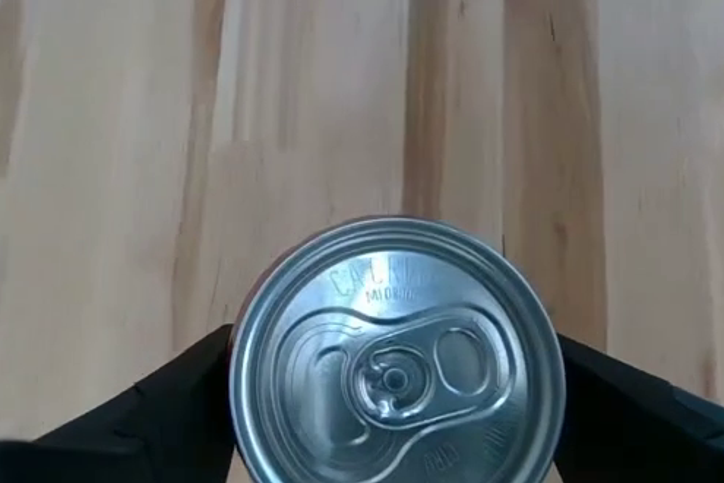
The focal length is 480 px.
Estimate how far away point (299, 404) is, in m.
0.082
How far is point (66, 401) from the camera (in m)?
0.201
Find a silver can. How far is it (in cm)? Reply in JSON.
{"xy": [398, 388], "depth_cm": 8.4}
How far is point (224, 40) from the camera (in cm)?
22.8
